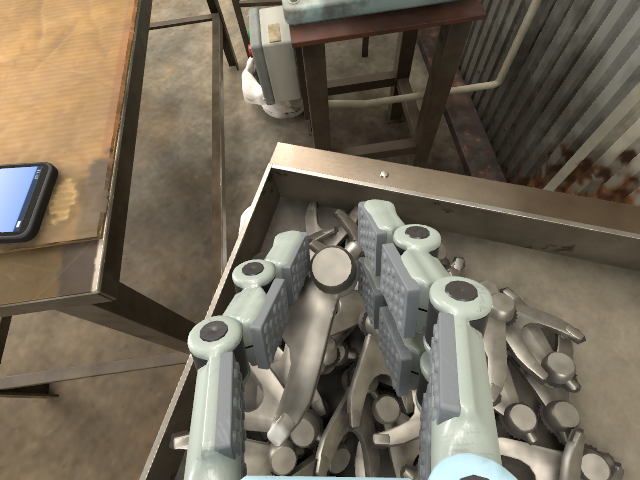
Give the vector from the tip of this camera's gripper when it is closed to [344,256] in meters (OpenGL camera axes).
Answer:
(0.005, 0.001, -0.003)

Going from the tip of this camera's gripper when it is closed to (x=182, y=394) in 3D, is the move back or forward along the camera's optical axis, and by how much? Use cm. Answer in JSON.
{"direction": "forward", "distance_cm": 10.8}

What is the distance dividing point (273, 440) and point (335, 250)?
7.8 centimetres

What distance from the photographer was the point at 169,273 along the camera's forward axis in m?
1.000

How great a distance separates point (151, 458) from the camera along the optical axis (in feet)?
0.767

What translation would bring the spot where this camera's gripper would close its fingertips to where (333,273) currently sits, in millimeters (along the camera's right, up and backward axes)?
(0, -6, -1)

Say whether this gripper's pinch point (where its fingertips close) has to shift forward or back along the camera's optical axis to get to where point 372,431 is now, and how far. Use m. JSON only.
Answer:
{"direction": "forward", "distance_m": 0.117}

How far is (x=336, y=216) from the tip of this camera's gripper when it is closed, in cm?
18.1

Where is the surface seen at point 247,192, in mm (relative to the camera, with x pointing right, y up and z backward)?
(-222, 145, -1096)

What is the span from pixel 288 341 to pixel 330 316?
20 millimetres

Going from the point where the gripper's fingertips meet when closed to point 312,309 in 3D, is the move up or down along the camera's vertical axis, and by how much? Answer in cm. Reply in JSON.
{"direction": "down", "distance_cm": 2.2}

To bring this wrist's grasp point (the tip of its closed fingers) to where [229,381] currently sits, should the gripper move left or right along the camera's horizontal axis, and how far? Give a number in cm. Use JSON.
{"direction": "left", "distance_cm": 2.7}

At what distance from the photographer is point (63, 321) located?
0.962 metres

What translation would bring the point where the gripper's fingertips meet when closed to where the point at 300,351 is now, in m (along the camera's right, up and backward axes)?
(-0.014, -0.038, -0.003)

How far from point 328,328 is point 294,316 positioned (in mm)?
15

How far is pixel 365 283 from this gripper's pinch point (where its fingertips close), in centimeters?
1.6

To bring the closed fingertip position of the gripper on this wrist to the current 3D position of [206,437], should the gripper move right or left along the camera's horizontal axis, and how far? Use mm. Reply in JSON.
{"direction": "left", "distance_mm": 29}

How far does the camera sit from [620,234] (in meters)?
0.276

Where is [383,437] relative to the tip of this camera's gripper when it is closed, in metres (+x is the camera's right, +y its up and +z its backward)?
(0.039, -0.131, -0.106)

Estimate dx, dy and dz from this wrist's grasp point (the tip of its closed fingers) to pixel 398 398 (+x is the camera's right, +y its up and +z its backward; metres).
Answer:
(0.053, -0.111, -0.123)
